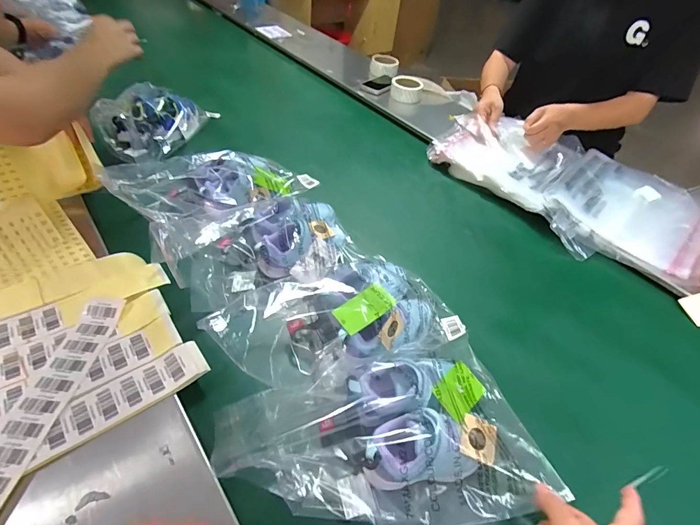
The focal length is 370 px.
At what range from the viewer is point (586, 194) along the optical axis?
758mm

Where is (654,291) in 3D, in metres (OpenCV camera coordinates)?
(0.543, 0.052, 0.662)

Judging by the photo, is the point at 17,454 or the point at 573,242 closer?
the point at 17,454

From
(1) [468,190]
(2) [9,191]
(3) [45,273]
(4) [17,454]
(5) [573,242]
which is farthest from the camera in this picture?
(1) [468,190]

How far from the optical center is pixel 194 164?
70.3cm

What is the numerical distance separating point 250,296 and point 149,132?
58.7cm

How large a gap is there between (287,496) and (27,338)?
374 millimetres

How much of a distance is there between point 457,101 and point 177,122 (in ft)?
2.755

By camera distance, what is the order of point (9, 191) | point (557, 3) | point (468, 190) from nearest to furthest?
point (9, 191)
point (468, 190)
point (557, 3)

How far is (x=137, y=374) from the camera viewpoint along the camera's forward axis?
44.6 cm

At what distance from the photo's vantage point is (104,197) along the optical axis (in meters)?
0.669

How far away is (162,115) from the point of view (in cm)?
83.5

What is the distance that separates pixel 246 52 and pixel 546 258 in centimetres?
113.5

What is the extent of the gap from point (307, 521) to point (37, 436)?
29.3cm

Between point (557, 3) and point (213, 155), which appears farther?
point (557, 3)

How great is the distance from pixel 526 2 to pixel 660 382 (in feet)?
3.354

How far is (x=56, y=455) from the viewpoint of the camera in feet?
1.246

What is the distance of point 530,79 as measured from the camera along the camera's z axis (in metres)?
1.059

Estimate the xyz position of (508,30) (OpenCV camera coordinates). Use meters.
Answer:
(0.467, -0.681, 1.092)

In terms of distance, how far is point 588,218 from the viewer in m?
0.739

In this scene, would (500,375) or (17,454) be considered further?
(500,375)

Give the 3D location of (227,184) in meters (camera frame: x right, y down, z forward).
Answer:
(-0.227, -0.145, 0.690)

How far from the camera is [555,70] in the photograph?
1021 mm
